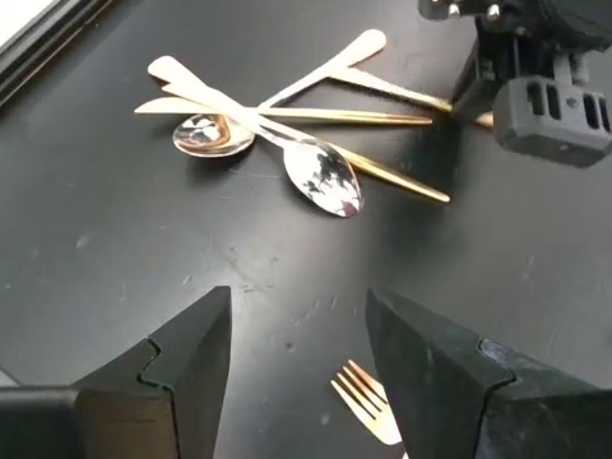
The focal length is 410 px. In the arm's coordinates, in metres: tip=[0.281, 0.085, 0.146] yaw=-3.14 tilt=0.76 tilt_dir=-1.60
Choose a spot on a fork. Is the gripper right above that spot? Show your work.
Fork: at (367, 402)
Where the gripper would land: (274, 367)
Offset right in the image: about 0.055 m
Offset up in the image: about -0.020 m
Image right, in the arm's axes = (cos(yaw), sin(yaw)) = (cos(-3.14), sin(-3.14)) = (-1.000, -0.002)
Image up, in the arm's axes = (-sin(yaw), cos(yaw)) = (0.002, -1.000)
Move = offset right * image right + offset up * image up = 0.055 * (-1.000, -0.002) + (-0.020) * (0.002, -1.000) = (-0.055, 0.020) m
Goal = tip + move = (0.281, 0.085) + (-0.055, 0.020) = (0.226, 0.105) m
Distance to move = sqrt((-0.055)^2 + 0.020^2) = 0.059 m
Lined up (within 0.02 m)? 0.059 >= 0.02, so no
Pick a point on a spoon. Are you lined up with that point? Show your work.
Spoon: at (316, 166)
Where the gripper would land: (274, 367)
Offset right in the image: about 0.031 m
Offset up in the image: about 0.133 m
Image right, in the arm's axes = (cos(yaw), sin(yaw)) = (cos(-3.14), sin(-3.14)) = (-1.000, -0.002)
Image up, in the arm's axes = (-sin(yaw), cos(yaw)) = (0.002, -1.000)
Move = offset right * image right + offset up * image up = 0.031 * (-1.000, -0.002) + 0.133 * (0.002, -1.000) = (-0.031, -0.133) m
Goal = tip + move = (0.281, 0.085) + (-0.031, -0.133) = (0.250, -0.048) m
Distance to move = sqrt((-0.031)^2 + (-0.133)^2) = 0.137 m
Lined up (within 0.02 m)? 0.137 >= 0.02, so no
